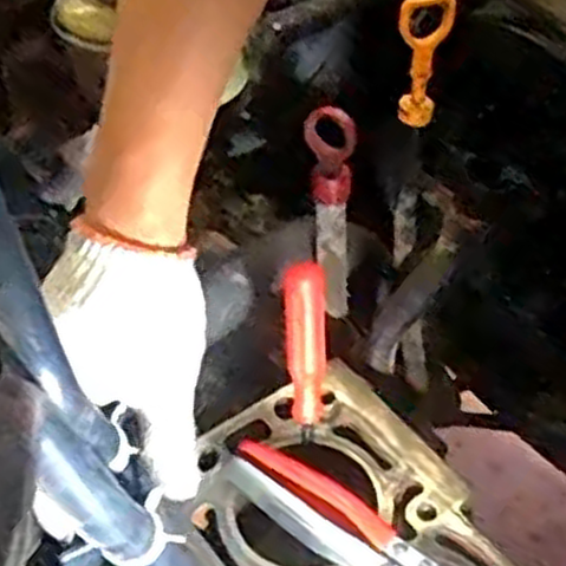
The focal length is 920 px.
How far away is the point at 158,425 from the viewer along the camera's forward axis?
45.8cm

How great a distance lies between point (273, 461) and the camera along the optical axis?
534mm

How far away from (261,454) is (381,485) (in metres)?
0.07

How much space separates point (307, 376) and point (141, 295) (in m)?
0.12

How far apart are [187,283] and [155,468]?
0.306 feet

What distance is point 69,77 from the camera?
648mm

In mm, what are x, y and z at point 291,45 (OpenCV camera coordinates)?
(7, -177, 691)

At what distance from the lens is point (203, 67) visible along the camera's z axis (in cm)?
46.4

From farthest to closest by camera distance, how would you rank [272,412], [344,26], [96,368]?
1. [344,26]
2. [272,412]
3. [96,368]

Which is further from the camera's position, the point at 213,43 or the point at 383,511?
the point at 383,511

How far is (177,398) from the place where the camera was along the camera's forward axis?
0.46 meters

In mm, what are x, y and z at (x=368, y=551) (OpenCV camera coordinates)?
(46, 145, 497)

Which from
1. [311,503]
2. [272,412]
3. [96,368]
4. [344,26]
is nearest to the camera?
[96,368]

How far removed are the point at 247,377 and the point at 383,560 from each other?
0.584ft

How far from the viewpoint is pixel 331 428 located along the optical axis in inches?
22.17

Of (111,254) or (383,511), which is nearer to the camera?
(111,254)

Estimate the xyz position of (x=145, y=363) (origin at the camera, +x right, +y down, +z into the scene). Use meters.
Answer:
(-0.067, 0.040, 0.463)

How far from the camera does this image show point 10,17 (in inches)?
24.30

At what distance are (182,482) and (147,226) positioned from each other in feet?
0.41

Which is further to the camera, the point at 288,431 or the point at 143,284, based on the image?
the point at 288,431

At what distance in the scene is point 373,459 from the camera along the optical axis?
0.55 metres

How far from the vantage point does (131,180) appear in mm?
452

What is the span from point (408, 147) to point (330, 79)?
7.7 centimetres
